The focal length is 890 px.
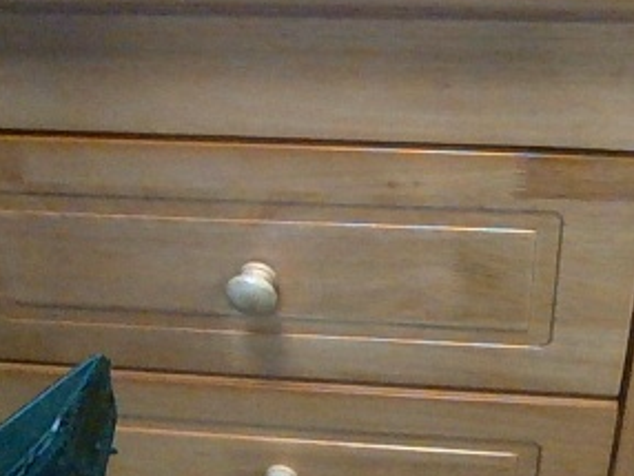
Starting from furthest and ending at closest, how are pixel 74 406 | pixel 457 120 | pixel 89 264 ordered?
pixel 89 264 > pixel 457 120 > pixel 74 406

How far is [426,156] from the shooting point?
0.385m

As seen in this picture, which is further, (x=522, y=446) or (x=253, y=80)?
(x=522, y=446)

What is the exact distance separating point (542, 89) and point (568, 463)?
227 millimetres

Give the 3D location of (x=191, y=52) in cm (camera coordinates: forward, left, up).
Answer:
(37.5, 5.3, 7.9)

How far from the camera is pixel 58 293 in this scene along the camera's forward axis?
468 millimetres

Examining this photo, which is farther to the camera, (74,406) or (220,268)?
(220,268)

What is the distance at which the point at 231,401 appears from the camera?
492 mm

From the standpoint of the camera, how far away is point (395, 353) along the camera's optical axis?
455 millimetres

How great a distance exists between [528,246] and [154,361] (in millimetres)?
211

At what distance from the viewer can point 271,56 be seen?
0.370 metres

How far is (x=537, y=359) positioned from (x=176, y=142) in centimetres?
20.6

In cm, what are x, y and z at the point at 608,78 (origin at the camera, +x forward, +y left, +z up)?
(34.8, -11.9, 6.5)

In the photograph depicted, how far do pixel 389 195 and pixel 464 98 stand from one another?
6.0 cm

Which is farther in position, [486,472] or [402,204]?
[486,472]

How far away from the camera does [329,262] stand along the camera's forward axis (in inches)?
16.84

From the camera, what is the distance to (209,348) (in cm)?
47.4

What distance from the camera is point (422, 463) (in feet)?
1.632

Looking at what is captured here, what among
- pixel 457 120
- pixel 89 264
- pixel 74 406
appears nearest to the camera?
pixel 74 406

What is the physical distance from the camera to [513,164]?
379 mm

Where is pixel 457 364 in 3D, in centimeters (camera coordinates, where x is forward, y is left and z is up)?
(45.2, -7.2, -6.4)

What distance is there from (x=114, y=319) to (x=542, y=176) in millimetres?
235
